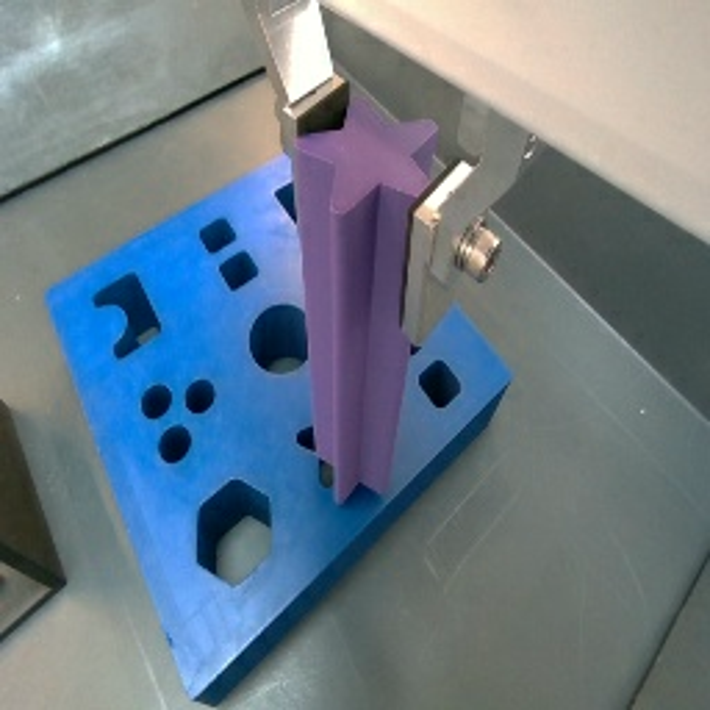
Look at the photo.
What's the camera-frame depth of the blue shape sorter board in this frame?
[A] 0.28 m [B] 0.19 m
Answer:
[A]
